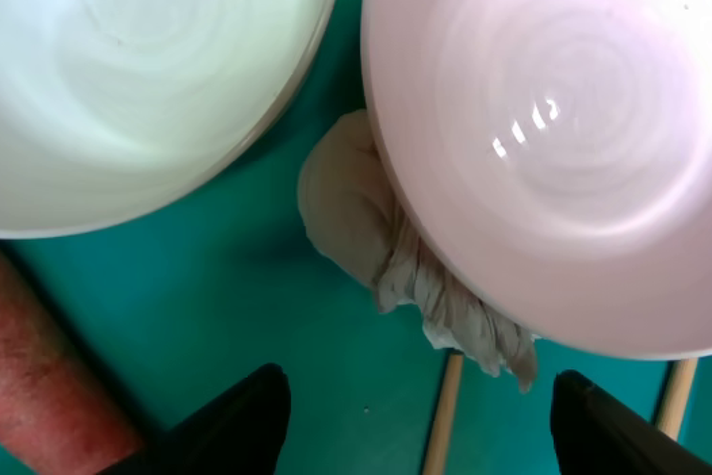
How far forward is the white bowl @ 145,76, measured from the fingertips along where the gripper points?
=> 5.4 centimetres from the fingertips.
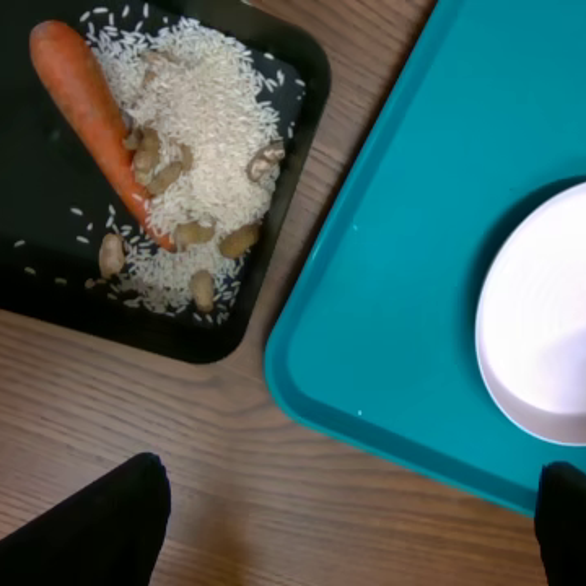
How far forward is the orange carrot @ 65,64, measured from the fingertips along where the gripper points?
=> 21.3 centimetres from the fingertips.
